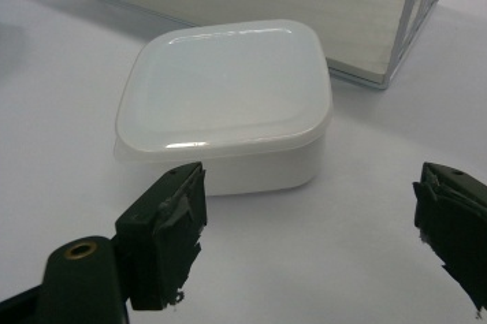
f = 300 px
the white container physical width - 12.4 cm.
